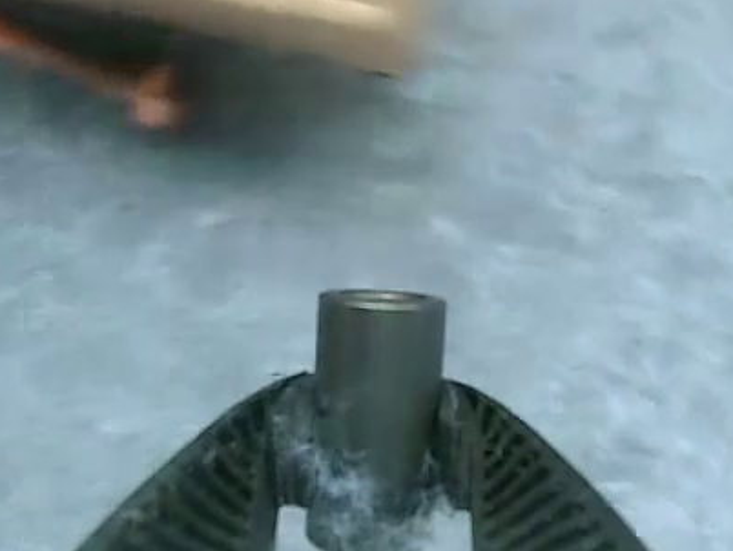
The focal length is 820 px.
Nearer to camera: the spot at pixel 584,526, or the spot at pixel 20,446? The spot at pixel 584,526
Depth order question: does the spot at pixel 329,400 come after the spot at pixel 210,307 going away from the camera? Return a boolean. False
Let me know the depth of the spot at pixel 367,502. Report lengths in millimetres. 107 mm
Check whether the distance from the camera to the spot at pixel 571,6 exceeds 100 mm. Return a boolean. True
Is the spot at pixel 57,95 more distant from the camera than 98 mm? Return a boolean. True
